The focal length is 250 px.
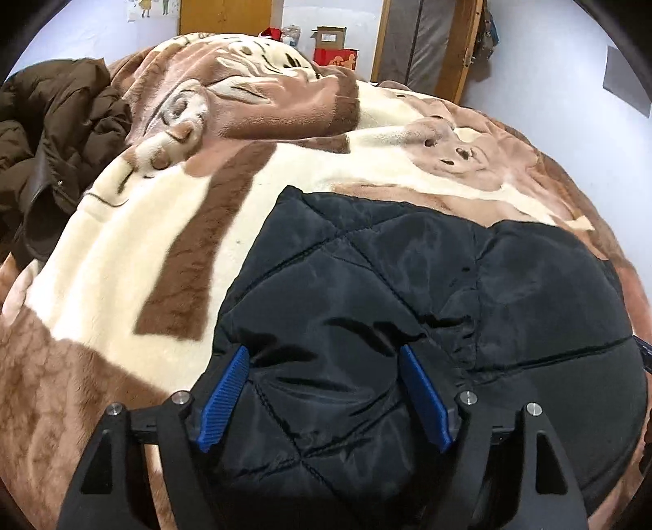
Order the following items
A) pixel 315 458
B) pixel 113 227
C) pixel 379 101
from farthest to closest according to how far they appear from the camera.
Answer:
pixel 379 101 → pixel 113 227 → pixel 315 458

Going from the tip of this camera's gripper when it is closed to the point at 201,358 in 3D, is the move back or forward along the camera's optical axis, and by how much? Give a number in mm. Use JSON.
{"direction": "forward", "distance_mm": 30}

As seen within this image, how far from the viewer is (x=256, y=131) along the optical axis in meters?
0.380

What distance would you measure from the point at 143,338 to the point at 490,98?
2.653 m

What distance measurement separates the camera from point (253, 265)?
132 mm

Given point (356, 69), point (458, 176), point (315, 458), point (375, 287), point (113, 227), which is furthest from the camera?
point (356, 69)

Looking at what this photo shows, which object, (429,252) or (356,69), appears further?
(356,69)

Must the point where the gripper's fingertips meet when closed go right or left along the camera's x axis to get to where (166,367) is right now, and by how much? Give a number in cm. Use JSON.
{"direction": "left", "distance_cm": 11.5}

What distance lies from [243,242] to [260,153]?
0.629 ft

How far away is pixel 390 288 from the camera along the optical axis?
12.5cm

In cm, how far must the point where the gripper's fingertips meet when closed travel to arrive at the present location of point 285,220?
7.5

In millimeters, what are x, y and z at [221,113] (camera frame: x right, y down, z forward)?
(-185, -304, 358)

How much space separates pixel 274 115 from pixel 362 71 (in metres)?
2.323

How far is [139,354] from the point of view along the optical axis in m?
0.152

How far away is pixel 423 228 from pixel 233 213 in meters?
0.197

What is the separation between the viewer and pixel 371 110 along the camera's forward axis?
42.0cm

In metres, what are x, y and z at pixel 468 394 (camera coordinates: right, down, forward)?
(0.050, 0.039, 0.069)

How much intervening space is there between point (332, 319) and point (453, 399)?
0.064 meters

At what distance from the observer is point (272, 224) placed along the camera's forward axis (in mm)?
146

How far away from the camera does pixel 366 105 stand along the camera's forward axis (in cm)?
41.9

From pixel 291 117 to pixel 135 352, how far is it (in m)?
0.427

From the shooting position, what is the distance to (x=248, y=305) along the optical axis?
116mm

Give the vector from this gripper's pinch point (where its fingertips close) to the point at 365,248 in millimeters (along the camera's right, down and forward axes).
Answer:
(23, -52, 4)

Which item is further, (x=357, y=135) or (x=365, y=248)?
(x=357, y=135)

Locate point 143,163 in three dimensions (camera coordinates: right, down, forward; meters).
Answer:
(-0.272, -0.177, 0.279)

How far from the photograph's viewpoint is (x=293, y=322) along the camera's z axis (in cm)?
11.3

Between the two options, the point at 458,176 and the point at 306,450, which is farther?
the point at 458,176
